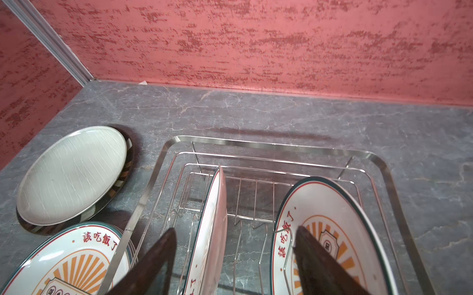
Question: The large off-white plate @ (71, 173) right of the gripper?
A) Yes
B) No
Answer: B

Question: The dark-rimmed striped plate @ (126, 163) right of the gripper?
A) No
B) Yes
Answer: A

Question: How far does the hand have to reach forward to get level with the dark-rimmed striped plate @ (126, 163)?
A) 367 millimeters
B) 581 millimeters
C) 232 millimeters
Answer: C

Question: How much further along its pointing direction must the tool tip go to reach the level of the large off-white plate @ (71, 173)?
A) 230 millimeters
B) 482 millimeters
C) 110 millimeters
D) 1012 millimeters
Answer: A

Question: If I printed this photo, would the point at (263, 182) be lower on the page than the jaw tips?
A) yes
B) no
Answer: B

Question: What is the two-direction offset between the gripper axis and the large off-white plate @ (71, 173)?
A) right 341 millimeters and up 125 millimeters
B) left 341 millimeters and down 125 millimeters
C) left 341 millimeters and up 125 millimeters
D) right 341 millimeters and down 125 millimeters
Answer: B

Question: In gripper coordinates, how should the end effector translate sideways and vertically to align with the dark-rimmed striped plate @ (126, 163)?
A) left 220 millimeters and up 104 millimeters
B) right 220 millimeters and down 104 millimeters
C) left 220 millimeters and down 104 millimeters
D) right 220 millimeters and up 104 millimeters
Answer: C

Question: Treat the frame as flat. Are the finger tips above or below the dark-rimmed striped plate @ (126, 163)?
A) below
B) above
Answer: A

